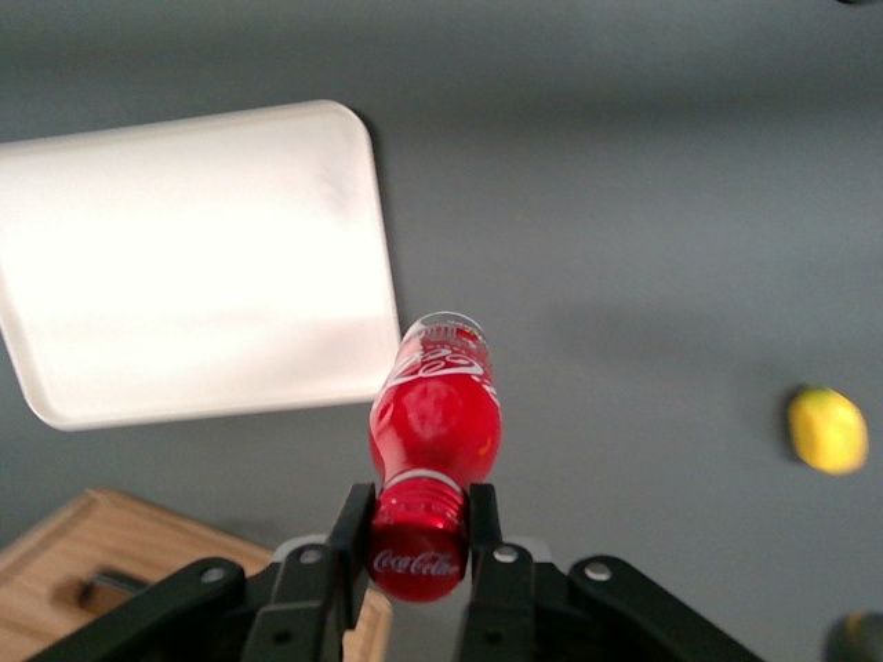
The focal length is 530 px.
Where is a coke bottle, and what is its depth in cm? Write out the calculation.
Position in the image: (431, 422)
Edges: (372, 457), (495, 458)
Span in pixels = √((495 - 372)² + (458 - 457)²) = 123 px
Physical span ≈ 4.2 cm
Distance = focal length · physical span / span in pixels = 530 · 4.2 / 123 = 18.1 cm
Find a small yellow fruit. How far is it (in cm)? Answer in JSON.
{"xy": [828, 430], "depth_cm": 47.0}
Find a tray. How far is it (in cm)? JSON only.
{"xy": [181, 262], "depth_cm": 48.9}
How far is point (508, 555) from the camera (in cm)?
10.8
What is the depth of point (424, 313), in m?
0.497
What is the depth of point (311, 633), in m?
0.081
